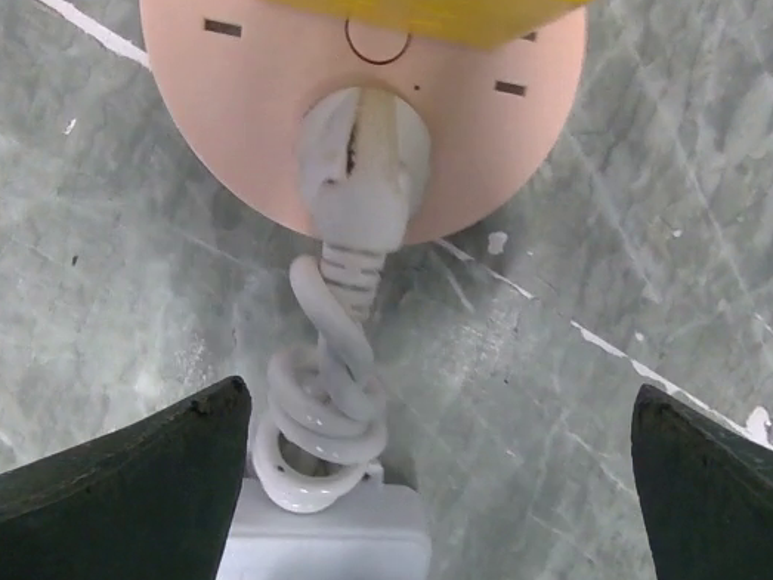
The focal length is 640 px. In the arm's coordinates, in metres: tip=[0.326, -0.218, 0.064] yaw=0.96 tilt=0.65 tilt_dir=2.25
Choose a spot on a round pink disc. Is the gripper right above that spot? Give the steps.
Round pink disc: at (226, 125)
Going straight down, the gripper lands at: (413, 331)
Error right in the image ~ -0.045 m
Error up in the image ~ 0.060 m
Image right, in the arm's axes = (cos(yaw), sin(yaw)) = (cos(0.96), sin(0.96)) = (0.574, 0.819)
Image up, in the arm's axes = (-sin(yaw), cos(yaw)) = (-0.819, 0.574)
Move = error right * image right + error up * image up = -0.045 * (0.574, 0.819) + 0.060 * (-0.819, 0.574) = (-0.075, -0.002) m
New position = tip + move = (0.326, -0.218) + (-0.075, -0.002) = (0.251, -0.220) m
Length of the move = sqrt((-0.075)**2 + (-0.002)**2) = 0.075 m
Lined up (within 0.02 m)? 0.075 >= 0.02, so no
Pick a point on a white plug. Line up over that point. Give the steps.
White plug: at (359, 167)
Going straight down, the gripper lands at: (413, 331)
Error right in the image ~ -0.018 m
Error up in the image ~ 0.051 m
Image right, in the arm's axes = (cos(yaw), sin(yaw)) = (cos(0.96), sin(0.96)) = (0.574, 0.819)
Image up, in the arm's axes = (-sin(yaw), cos(yaw)) = (-0.819, 0.574)
Move = error right * image right + error up * image up = -0.018 * (0.574, 0.819) + 0.051 * (-0.819, 0.574) = (-0.052, 0.015) m
New position = tip + move = (0.326, -0.218) + (-0.052, 0.015) = (0.274, -0.203) m
Length of the move = sqrt((-0.052)**2 + 0.015**2) = 0.054 m
Lined up before the move (within 0.02 m)? 0.054 >= 0.02, so no
